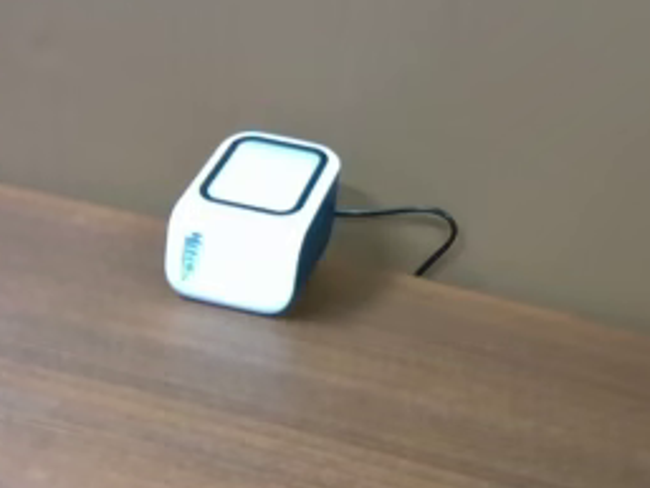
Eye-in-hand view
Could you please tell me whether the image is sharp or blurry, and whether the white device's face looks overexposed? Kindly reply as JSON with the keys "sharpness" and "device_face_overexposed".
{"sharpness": "blurry", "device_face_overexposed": true}
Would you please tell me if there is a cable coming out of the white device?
Yes, a black one.
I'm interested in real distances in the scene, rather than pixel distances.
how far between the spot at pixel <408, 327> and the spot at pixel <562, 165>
0.171 m
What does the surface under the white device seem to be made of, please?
Wood or wood-effect laminate
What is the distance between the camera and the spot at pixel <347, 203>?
0.671 m
